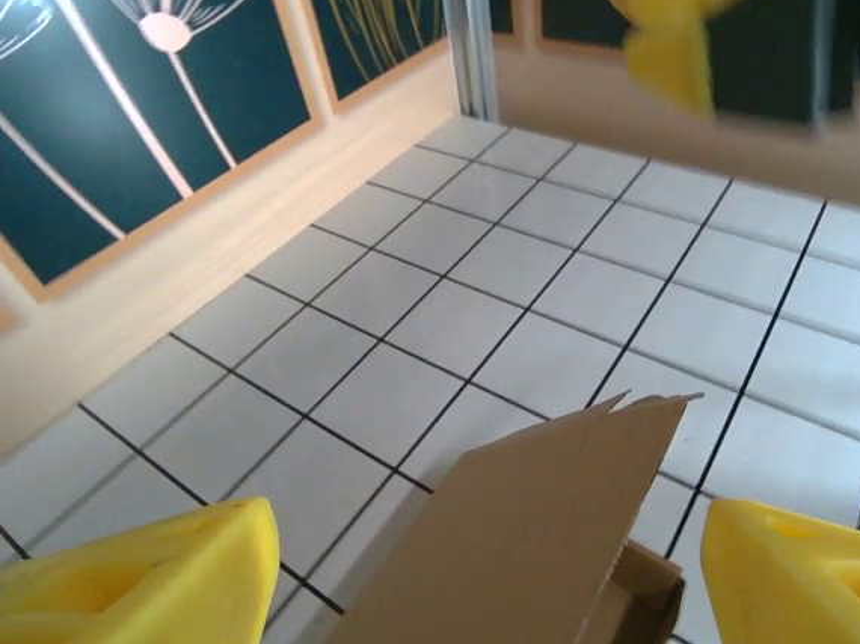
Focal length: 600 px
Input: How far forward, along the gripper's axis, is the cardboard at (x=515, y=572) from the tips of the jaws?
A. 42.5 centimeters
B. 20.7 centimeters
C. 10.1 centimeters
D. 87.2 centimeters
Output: C
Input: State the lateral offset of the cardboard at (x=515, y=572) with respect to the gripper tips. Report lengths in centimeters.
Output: 1.2 centimeters right
